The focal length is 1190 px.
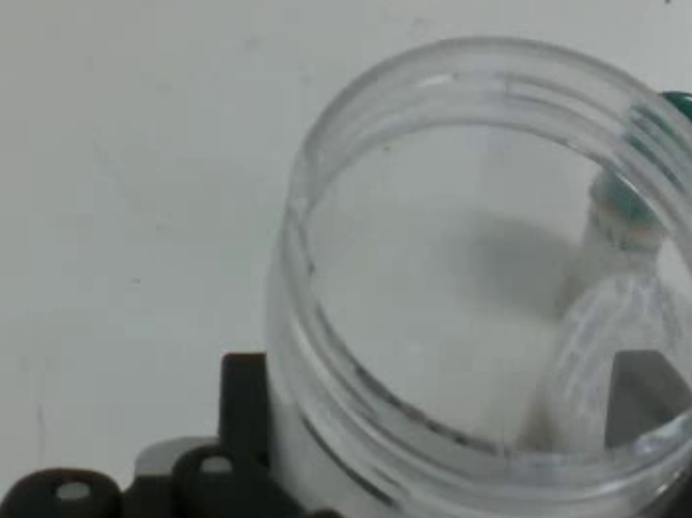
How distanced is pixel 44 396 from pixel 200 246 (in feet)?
0.311

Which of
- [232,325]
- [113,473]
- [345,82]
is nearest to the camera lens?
[113,473]

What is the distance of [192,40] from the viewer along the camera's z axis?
58.4cm

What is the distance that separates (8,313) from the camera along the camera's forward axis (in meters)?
0.476

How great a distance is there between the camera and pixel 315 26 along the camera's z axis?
595 millimetres

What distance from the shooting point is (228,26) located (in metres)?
0.592

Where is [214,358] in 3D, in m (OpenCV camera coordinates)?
(-0.052, 0.040, 0.469)

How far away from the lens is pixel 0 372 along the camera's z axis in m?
0.458

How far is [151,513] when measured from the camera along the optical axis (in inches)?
5.72

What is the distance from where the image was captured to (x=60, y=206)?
51.4cm

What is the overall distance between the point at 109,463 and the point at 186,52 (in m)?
0.227

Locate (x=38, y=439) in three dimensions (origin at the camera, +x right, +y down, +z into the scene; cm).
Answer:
(-11.5, 6.8, 44.1)

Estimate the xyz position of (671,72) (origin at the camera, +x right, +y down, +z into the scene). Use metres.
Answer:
(0.154, -0.089, 0.589)

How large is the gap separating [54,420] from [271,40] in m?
0.232

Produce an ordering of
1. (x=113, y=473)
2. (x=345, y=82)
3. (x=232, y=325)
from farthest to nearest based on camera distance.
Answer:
1. (x=345, y=82)
2. (x=232, y=325)
3. (x=113, y=473)

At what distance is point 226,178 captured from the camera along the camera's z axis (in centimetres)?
52.9

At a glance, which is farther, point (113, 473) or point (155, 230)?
point (155, 230)

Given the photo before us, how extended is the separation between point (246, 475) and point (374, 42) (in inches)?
18.36

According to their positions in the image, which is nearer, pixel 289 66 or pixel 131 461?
pixel 131 461

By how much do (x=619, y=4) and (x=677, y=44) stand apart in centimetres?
3.7

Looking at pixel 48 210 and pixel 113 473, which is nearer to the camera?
pixel 113 473

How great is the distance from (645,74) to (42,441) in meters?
0.333

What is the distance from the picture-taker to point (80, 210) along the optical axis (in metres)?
0.513
